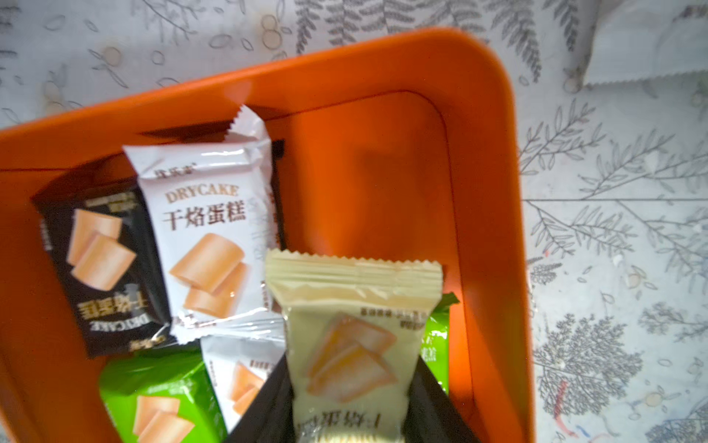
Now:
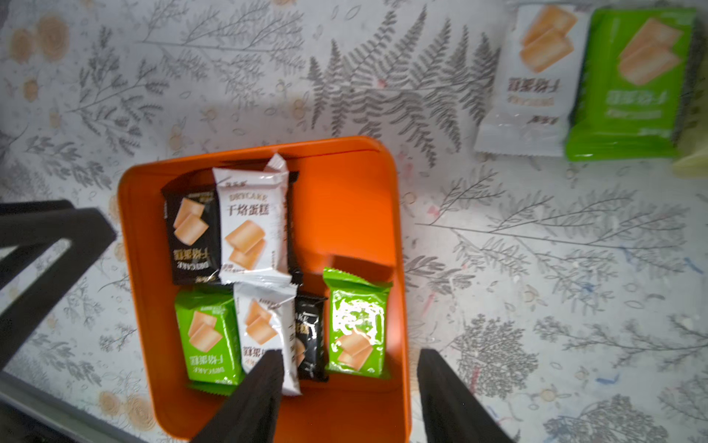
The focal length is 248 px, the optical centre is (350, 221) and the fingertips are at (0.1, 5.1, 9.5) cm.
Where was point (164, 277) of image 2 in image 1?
[70, 351]
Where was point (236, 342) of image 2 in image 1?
[220, 425]
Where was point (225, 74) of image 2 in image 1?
out of view
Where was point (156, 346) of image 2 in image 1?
out of view
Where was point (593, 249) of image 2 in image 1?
out of view
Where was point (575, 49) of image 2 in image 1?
out of view
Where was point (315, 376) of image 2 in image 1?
out of view
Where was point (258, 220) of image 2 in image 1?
[227, 231]
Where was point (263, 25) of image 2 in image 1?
out of view
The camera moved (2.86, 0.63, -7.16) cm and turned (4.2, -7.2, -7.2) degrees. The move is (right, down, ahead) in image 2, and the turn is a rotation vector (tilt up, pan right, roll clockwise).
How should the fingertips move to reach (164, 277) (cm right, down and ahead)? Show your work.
Match in image 1: (70, 351)
Lens distortion: small
Without the rotation = (70, 351) rotated by (-4.2, 7.2, 7.2) degrees = (112, 325)
Parallax in x = 112 - 164 = -52 px
Pixels from centre = 112 - 350 = -238 px
Depth = (focal length × move right - pixels from centre × move ahead) / parallax = (248 × 2.86 - (-238) × (-7.16)) / (-52) = (709.28 - 1704.08) / (-52) = -994.8 / (-52) = 19.1 cm
Right of the camera ≈ -14.3 cm
Down from the camera ≈ 4.1 cm
From the fingertips = (right, down, depth) - fingertips = (-14.3, 4.1, 19.1) - (0.1, 5.1, 9.5) = (-14.4, -1.0, 9.6) cm
Is that point where the fingertips would close? no
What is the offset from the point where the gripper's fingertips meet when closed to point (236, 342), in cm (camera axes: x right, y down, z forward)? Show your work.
Match in image 1: (220, 425)
Lens distortion: small
Without the rotation = (220, 425) rotated by (-4.2, 7.2, 7.2) degrees = (226, 426)
Parallax in y = 426 - 342 = 84 px
Pixels from centre = 426 - 221 = 205 px
Depth = (focal length × move down - pixels from centre × move ahead) / parallax = (248 × 0.63 - 205 × (-7.16)) / 84 = (156.24 - (-1467.8)) / 84 = 1624.04 / 84 = 19.3 cm
Right of the camera ≈ -8.9 cm
Down from the camera ≈ 8.8 cm
From the fingertips = (right, down, depth) - fingertips = (-8.9, 8.8, 19.3) - (0.1, 5.1, 9.5) = (-9.0, 3.7, 9.8) cm
Is that point where the fingertips would close? no
